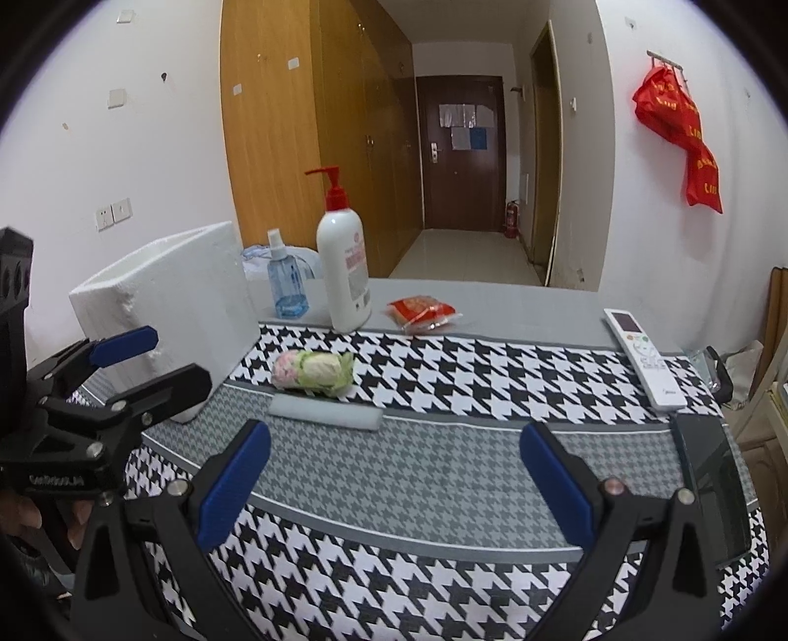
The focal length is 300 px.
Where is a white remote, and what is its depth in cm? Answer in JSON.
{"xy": [642, 357], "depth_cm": 25.0}
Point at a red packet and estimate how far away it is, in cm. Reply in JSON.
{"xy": [424, 312], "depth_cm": 34.9}
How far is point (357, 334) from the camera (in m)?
0.369
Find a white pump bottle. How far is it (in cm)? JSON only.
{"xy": [343, 276], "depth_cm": 33.1}
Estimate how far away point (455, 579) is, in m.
0.134
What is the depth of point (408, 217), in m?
2.920
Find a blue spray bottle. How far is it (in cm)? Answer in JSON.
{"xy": [285, 283], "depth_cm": 39.2}
